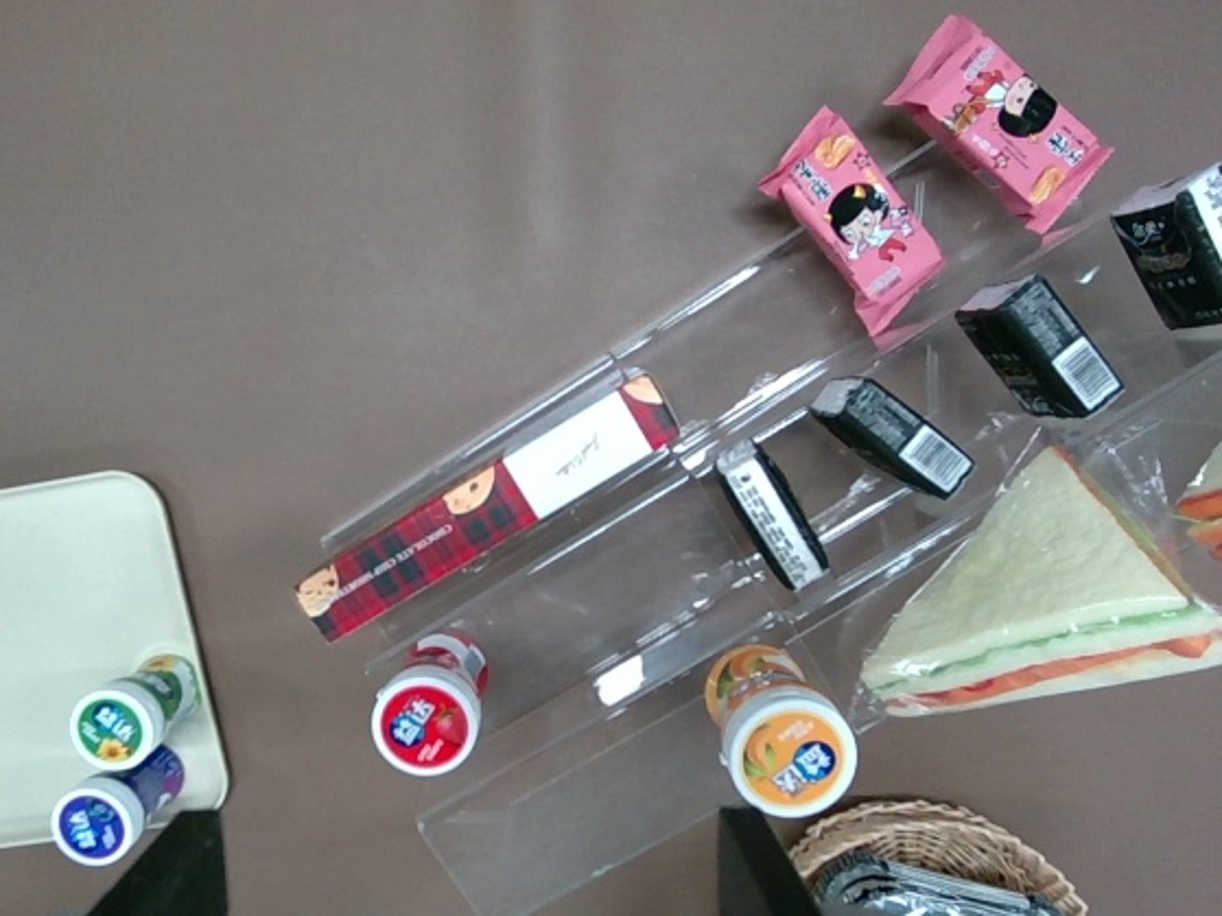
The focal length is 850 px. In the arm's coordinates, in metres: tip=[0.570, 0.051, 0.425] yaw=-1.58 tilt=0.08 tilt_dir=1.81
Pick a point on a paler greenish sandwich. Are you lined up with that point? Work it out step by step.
Paler greenish sandwich: at (1043, 586)
Going straight down, the gripper lands at: (567, 511)
Offset right in the image: about 0.212 m
Offset up in the image: about -0.009 m
Image right, in the arm's axes = (cos(yaw), sin(yaw)) = (cos(-1.58), sin(-1.58)) = (-0.009, -1.000)
Image up, in the arm's axes = (-sin(yaw), cos(yaw)) = (1.000, -0.009)
Move = offset right * image right + offset up * image up = 0.212 * (-0.009, -1.000) + (-0.009) * (1.000, -0.009) = (-0.011, -0.212) m
Target = tip + move = (0.570, 0.051) + (-0.011, -0.212) = (0.559, -0.161) m
Distance to move = sqrt((-0.011)^2 + (-0.212)^2) = 0.212 m
Lined up (within 0.02 m)? 0.212 >= 0.02, so no
